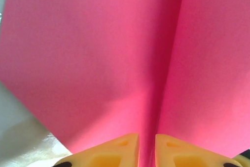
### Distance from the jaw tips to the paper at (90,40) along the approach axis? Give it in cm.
Roughly 0.7 cm.

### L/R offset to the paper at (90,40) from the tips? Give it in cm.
2.3 cm to the left.

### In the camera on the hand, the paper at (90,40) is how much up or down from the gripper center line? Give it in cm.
4.9 cm up.

